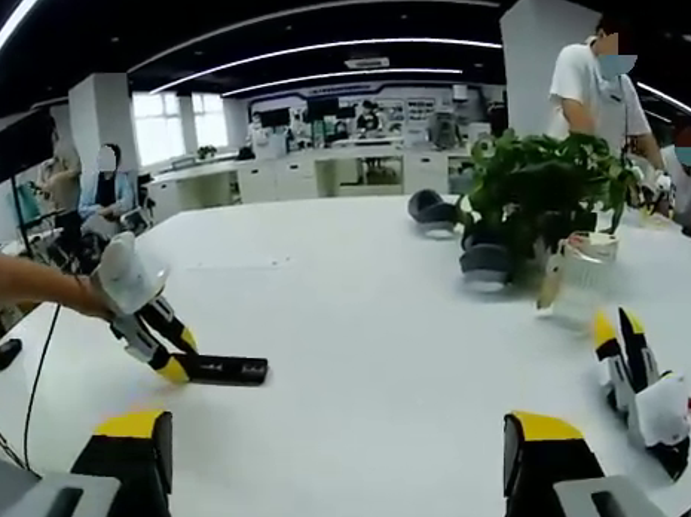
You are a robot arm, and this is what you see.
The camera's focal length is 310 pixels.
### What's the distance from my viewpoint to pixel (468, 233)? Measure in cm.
59.2 cm

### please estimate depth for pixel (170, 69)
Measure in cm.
281.6 cm

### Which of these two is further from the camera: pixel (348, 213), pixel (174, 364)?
pixel (348, 213)

